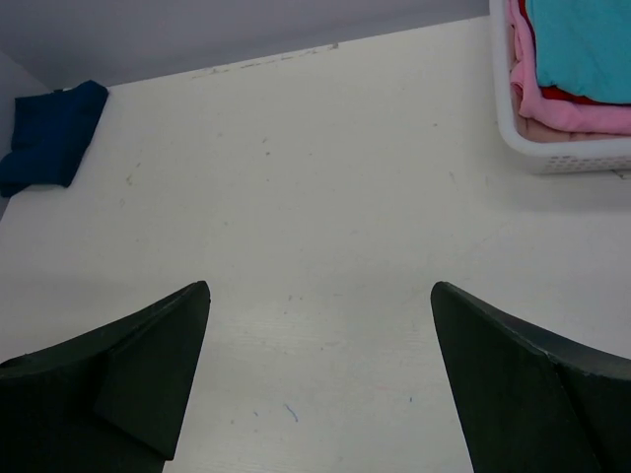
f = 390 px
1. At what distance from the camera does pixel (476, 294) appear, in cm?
Approximately 42.5 cm.
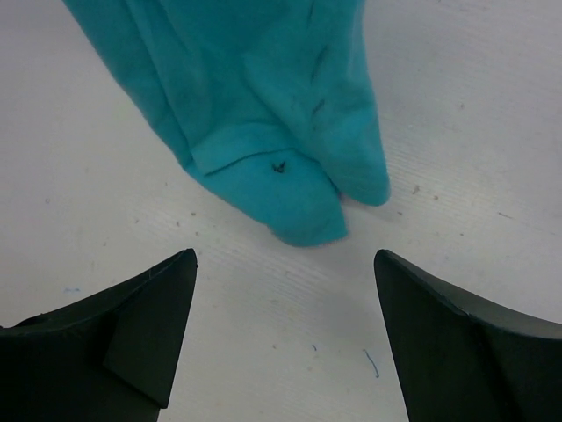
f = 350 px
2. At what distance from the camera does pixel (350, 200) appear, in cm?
Approximately 25.7 cm.
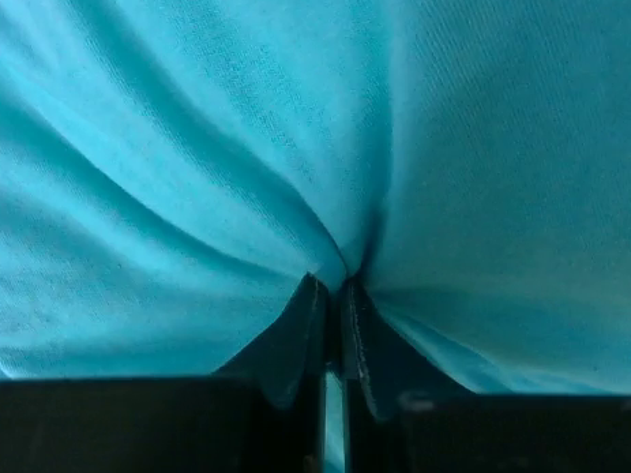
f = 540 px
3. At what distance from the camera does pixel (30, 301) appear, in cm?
Approximately 14.9 cm.
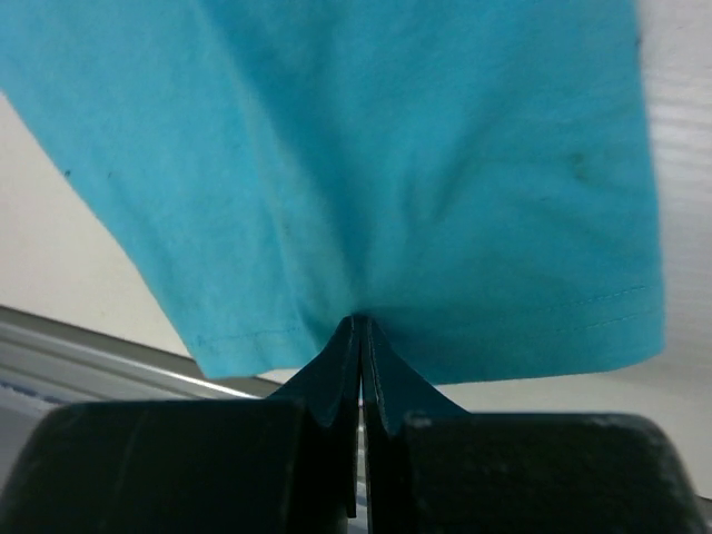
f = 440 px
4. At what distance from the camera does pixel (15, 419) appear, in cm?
Approximately 31.8 cm.
